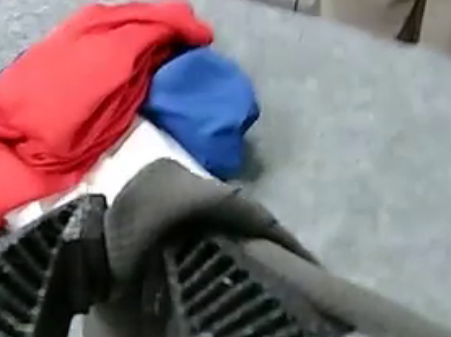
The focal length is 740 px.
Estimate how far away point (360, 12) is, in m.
0.89
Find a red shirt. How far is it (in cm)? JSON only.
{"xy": [67, 103], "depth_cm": 52.9}
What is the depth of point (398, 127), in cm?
52.7
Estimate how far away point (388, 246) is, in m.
0.46
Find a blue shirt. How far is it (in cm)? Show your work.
Position in the image: (201, 108)
Edge pixels: (162, 65), (245, 137)
Size in the image = sqrt((245 - 162)^2 + (137 - 65)^2) = 110 px
True size ≈ 8.0 cm
Depth = focal length * true size / size in the image = 740 * 8.0 / 110 = 53.8 cm
